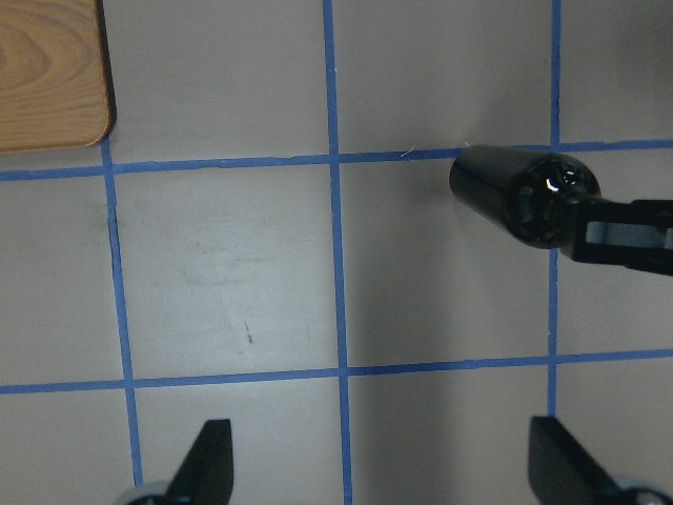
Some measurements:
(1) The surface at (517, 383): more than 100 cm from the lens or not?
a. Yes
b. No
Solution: b
